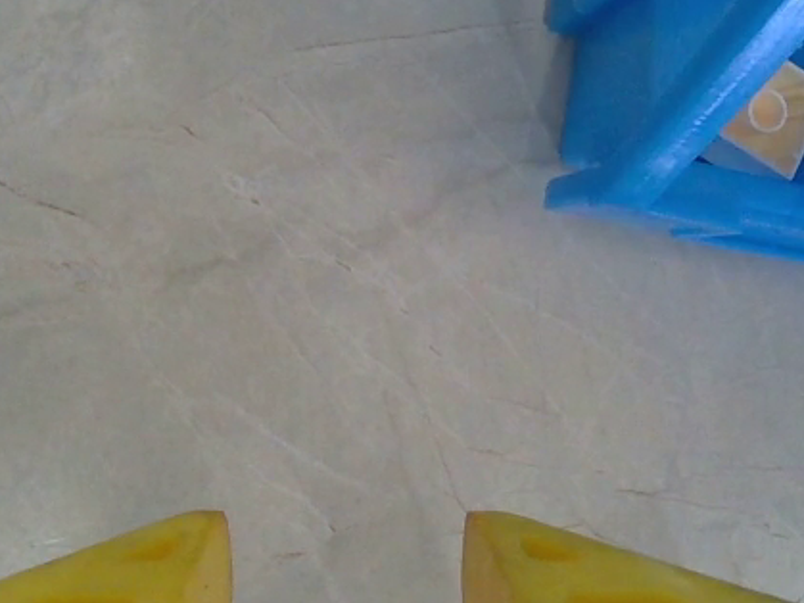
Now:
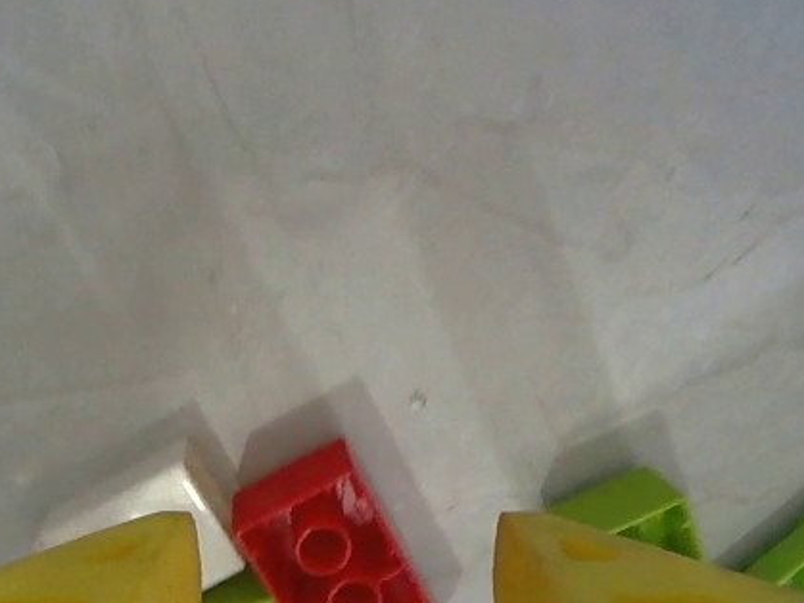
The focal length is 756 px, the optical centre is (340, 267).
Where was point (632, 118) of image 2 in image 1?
[739, 484]
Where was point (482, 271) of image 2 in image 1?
out of view
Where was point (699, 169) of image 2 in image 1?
[787, 521]
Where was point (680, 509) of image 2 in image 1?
out of view
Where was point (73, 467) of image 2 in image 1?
out of view
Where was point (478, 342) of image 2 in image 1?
out of view
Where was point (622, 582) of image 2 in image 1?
on the gripper
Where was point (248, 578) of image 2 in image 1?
out of view
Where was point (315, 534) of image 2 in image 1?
out of view
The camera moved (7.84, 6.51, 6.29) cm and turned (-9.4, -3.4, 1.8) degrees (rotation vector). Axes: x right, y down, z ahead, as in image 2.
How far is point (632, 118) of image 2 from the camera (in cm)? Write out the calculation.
In image 1: (739, 484)
Lens distortion: small
Corrected for the turn = (739, 484) rotated by (9.4, 3.4, -1.8) degrees = (789, 346)
Disparity in y = 346 - 118 = 228 px
Pixels from centre = 346 - 267 = 79 px
Depth = (focal length * move down - pixels from centre * move ahead) / disparity = (756 * 6.51 - 79 * 6.29) / 228 = (4921.56 - 496.91) / 228 = 4424.65 / 228 = 19.4 cm
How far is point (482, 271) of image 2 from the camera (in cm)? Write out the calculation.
In image 1: out of view, so can't triangulate
Estimated depth ≈ 19.2 cm
